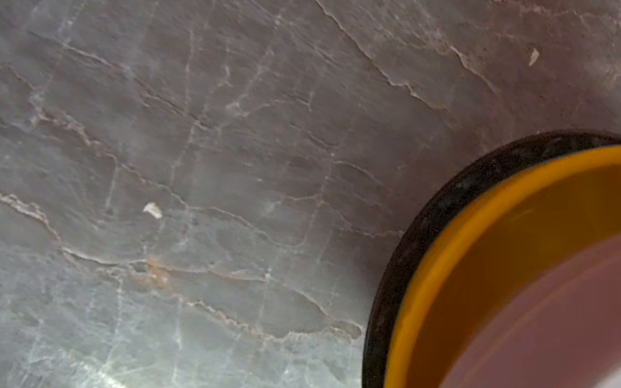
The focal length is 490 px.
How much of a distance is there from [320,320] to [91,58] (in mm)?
108

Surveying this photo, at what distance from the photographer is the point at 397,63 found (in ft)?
0.575

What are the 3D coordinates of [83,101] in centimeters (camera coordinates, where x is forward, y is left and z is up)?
(17.6, 6.9, 2.7)

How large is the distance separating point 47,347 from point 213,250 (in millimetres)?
57

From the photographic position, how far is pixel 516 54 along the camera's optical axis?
0.574ft

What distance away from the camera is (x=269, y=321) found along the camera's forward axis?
0.176 meters

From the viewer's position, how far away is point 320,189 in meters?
0.175

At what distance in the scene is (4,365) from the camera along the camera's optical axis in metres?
0.176

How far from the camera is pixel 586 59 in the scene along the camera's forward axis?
175 mm

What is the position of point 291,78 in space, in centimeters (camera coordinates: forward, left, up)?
(17.6, 0.5, 3.7)

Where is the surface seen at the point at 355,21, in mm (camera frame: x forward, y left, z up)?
(176, -17, 56)

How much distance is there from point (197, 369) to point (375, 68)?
4.45 inches

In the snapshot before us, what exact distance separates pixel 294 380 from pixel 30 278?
87 millimetres

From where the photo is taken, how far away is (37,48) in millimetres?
176

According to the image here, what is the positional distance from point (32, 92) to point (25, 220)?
0.037 metres

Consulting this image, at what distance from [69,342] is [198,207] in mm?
55

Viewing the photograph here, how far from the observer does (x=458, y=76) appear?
0.574ft

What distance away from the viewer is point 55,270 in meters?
0.176
